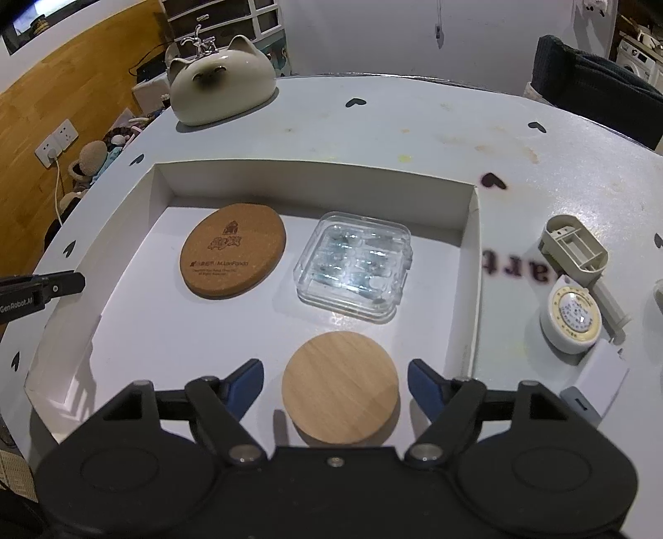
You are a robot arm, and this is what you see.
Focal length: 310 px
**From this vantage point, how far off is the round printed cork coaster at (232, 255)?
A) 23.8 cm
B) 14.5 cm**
A

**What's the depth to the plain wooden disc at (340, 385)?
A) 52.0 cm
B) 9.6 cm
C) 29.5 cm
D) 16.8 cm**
D

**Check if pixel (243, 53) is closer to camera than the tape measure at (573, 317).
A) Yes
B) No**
B

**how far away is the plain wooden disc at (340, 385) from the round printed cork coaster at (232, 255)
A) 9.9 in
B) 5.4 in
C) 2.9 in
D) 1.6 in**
B

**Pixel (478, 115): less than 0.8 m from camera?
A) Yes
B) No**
A

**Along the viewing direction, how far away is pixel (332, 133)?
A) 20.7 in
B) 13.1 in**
B

